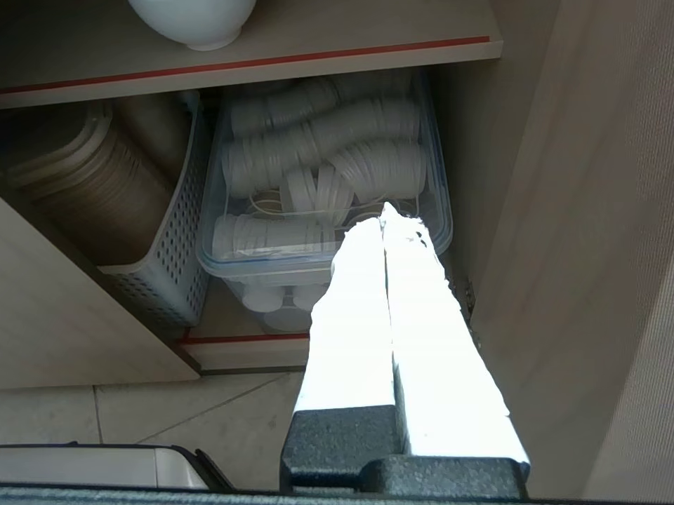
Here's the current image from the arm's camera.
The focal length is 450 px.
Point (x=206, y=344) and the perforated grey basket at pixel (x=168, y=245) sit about 6 inches from each other.
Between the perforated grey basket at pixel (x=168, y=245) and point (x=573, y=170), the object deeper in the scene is the perforated grey basket at pixel (x=168, y=245).
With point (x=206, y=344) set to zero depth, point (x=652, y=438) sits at -18 inches.
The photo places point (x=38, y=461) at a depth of 19 inches.
